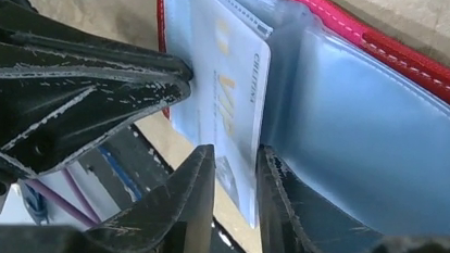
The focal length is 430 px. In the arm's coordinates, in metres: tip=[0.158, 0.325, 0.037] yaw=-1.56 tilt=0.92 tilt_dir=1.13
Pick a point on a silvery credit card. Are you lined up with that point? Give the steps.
Silvery credit card: at (229, 52)
Spot straight below the gripper: (243, 149)
Offset right in the picture ~ -0.008 m
Offset up in the picture ~ 0.034 m
Picture right, in the arm's axes = (cos(yaw), sin(yaw)) = (cos(-1.56), sin(-1.56)) = (0.011, -1.000)
Picture up, in the arm's axes = (-sin(yaw), cos(yaw)) = (1.000, 0.011)
Move = offset right * picture right + offset up * picture up = -0.008 * (0.011, -1.000) + 0.034 * (1.000, 0.011) = (0.034, 0.008) m
Goal = tip + move = (0.158, 0.325) + (0.034, 0.008) = (0.192, 0.333) m
Distance to move = sqrt(0.034**2 + 0.008**2) = 0.035 m
Lined up (within 0.02 m)? 0.035 >= 0.02, so no
